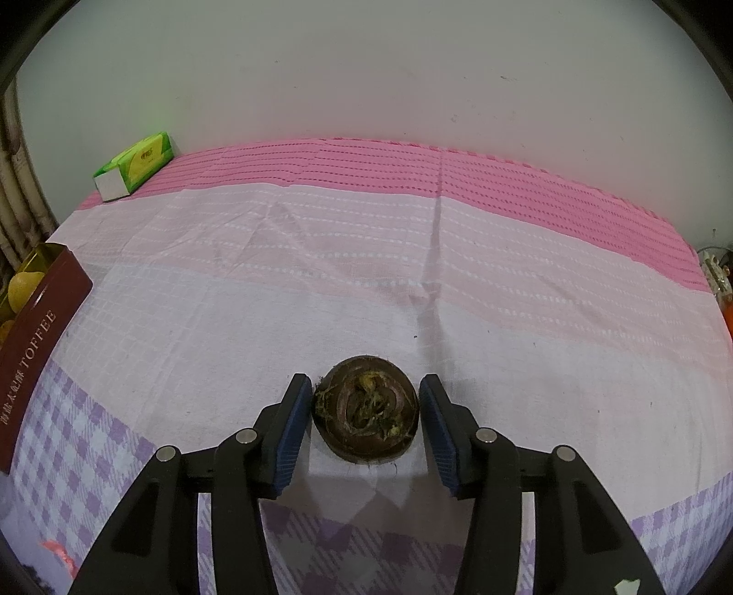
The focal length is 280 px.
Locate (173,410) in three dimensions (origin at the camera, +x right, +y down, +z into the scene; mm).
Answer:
(-98, 50, 114)

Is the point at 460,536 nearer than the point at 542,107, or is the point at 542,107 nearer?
the point at 460,536

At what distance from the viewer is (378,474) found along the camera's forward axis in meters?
0.101

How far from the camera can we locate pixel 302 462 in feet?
0.341

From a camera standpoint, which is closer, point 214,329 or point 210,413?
point 210,413

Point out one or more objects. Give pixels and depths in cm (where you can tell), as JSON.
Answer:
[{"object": "dark brown round fruit", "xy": [367, 412], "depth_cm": 9.7}, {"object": "green tissue pack", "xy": [138, 164]}]

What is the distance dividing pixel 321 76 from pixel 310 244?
0.896 feet

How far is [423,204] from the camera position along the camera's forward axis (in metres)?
0.224

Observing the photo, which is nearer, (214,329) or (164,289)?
(214,329)

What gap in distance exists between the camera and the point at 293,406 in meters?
0.091

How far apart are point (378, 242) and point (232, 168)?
0.253 metres

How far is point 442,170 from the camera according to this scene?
0.891 feet

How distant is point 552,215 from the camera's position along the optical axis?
0.231m

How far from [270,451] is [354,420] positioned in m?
0.035

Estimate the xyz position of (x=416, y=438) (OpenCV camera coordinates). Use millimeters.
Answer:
(22, 54, 110)

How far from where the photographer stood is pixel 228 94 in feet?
0.958

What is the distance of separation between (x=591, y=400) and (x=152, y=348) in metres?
0.258

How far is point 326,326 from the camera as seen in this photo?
0.484 ft
